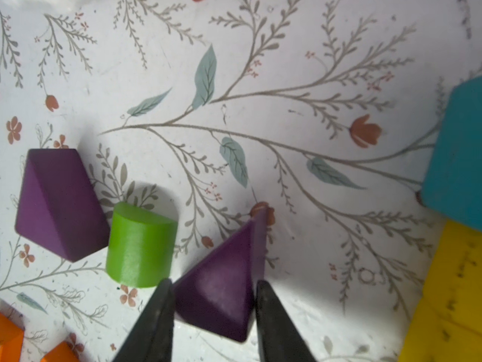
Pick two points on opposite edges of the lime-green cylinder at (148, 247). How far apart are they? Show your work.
Physical size ≈ 3.2 cm
Edges: (108, 241), (173, 251)
Size in pixels = √((173 - 108)² + (251 - 241)²) = 66 px
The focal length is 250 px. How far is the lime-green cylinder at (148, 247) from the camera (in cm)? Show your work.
Distance from the camera = focal length · physical size / size in pixels = 250 · 3.2 / 66 = 12.1 cm
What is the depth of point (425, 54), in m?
0.094
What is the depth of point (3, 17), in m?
0.179
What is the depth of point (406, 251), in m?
0.097
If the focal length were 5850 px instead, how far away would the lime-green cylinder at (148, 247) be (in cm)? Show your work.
Distance from the camera = focal length · physical size / size in pixels = 5850 · 3.2 / 66 = 283.6 cm
